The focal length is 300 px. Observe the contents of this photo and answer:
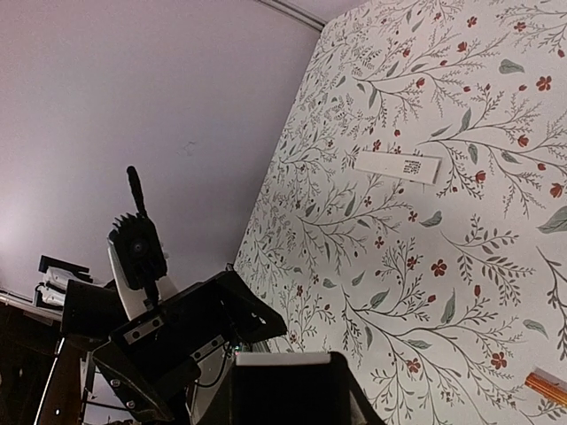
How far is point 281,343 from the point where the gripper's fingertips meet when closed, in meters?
0.41

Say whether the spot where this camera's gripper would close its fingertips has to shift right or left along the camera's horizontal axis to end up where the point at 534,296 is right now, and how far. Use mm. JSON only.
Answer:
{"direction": "right", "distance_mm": 183}

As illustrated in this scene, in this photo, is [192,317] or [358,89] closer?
[192,317]

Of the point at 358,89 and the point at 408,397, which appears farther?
the point at 358,89

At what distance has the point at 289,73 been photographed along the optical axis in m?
0.76

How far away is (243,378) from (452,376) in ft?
0.72

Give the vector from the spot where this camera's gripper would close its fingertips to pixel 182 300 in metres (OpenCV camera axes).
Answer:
(-0.083, 0.019, 0.133)

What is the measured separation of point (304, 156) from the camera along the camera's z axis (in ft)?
1.93

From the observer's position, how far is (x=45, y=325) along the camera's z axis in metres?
0.77

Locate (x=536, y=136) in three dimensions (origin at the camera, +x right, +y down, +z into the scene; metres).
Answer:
(0.211, -0.062, 0.187)

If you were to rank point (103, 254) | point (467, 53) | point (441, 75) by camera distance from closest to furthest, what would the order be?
point (467, 53) < point (441, 75) < point (103, 254)

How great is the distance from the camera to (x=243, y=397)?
0.07m

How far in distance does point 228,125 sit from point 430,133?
55.2cm

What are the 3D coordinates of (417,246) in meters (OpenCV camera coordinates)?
(0.135, 0.036, 0.287)

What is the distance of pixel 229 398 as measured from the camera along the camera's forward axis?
6.5 centimetres

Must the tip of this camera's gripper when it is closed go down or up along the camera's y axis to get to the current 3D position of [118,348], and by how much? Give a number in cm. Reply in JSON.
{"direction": "down", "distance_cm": 4.3}

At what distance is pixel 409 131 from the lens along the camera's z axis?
1.106 feet

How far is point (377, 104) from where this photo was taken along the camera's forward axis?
410 millimetres

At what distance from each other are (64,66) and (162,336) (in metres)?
0.73

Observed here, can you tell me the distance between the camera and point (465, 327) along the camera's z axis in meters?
0.21

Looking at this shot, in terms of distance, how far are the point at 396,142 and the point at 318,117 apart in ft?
0.84

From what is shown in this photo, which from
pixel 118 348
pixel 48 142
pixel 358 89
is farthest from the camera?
pixel 48 142

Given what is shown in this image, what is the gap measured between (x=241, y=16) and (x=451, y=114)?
2.100 feet

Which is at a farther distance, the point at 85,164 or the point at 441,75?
the point at 85,164

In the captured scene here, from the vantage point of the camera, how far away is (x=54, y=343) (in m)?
0.76

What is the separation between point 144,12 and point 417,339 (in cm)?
85.4

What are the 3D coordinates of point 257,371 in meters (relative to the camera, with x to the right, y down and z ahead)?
(-0.007, 0.043, 0.073)
